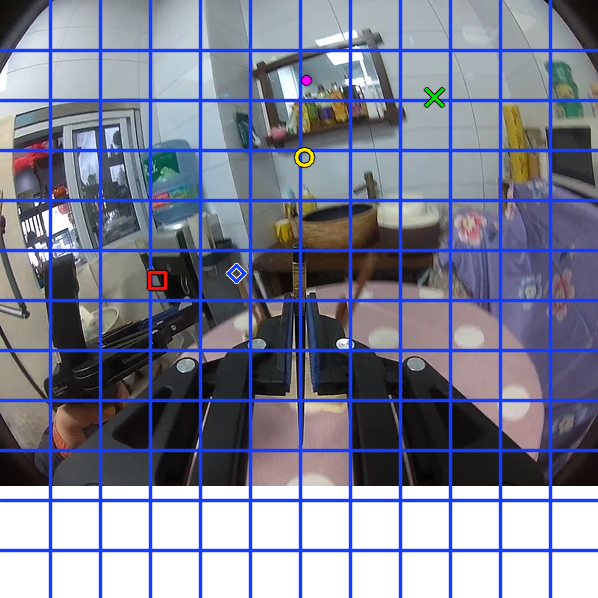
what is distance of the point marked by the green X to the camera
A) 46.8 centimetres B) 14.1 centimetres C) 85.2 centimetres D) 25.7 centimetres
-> C) 85.2 centimetres
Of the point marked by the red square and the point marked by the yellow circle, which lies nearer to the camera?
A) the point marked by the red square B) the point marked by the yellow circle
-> A) the point marked by the red square
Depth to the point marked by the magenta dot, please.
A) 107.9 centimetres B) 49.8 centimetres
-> A) 107.9 centimetres
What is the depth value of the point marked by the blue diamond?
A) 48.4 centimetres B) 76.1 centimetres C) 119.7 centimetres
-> C) 119.7 centimetres
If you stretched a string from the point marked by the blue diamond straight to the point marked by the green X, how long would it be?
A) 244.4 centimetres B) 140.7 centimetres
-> B) 140.7 centimetres
